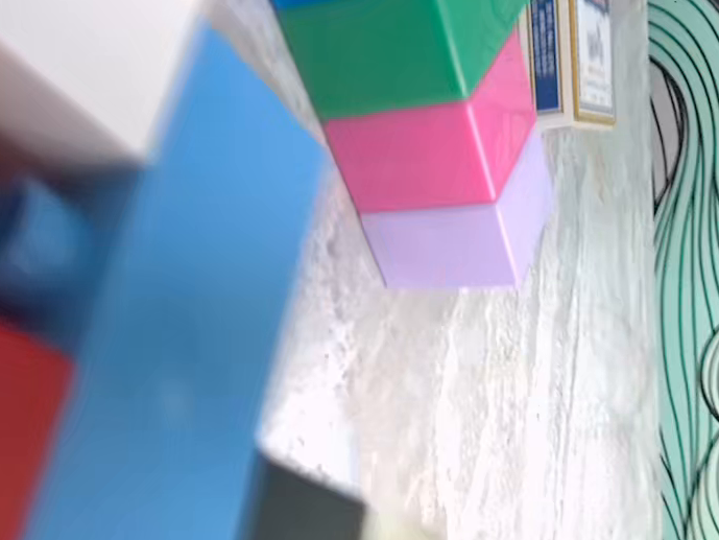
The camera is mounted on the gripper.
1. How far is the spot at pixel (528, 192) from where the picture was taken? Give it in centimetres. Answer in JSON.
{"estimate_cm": 15.7}
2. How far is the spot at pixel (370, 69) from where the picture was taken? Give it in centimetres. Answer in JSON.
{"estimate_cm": 12.9}
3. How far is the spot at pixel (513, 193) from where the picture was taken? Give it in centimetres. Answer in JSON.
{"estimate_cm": 14.8}
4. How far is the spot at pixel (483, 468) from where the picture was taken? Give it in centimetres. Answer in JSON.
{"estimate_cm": 20.6}
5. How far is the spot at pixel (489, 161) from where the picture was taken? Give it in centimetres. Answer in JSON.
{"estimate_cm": 13.7}
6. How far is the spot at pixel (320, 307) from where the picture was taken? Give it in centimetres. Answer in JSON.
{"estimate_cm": 14.0}
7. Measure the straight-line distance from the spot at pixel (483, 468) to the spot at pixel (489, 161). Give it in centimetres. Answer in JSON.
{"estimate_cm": 10.3}
